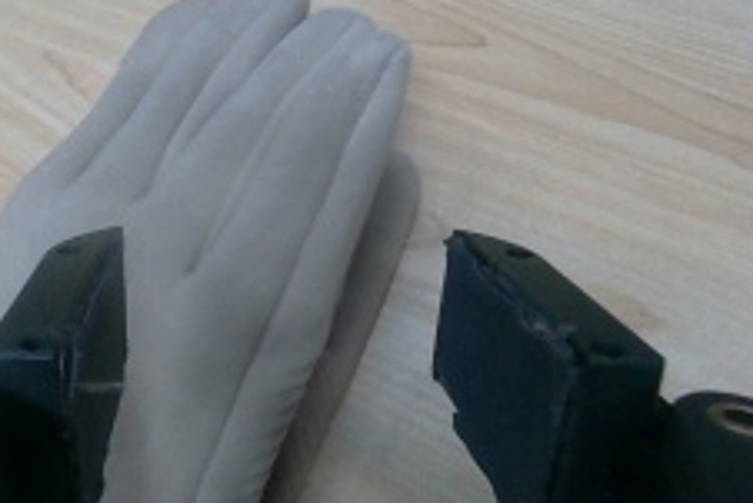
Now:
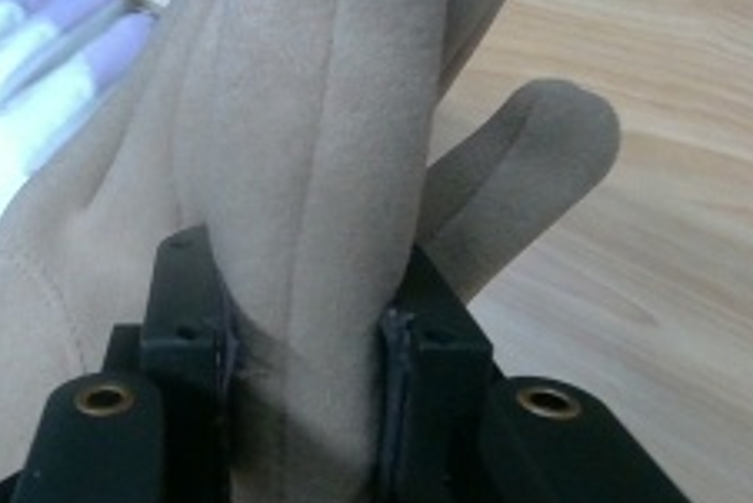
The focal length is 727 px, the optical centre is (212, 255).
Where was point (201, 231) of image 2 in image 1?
moved
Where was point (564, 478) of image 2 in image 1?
on the gripper
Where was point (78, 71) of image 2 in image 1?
out of view
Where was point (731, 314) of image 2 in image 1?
out of view
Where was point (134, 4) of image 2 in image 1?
out of view
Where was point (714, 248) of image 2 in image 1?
out of view
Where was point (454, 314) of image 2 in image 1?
on the gripper
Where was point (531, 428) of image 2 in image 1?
on the gripper
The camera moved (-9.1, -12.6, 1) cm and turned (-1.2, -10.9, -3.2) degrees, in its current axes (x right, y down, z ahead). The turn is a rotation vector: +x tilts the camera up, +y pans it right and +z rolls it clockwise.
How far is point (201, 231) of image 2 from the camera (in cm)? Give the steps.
Same point in image 1: it moved, so can't triangulate
Depth ≈ 9.5 cm
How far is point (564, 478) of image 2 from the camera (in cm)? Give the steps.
Same point in image 1: it moves with the camera, so can't triangulate
Depth ≈ 5.8 cm
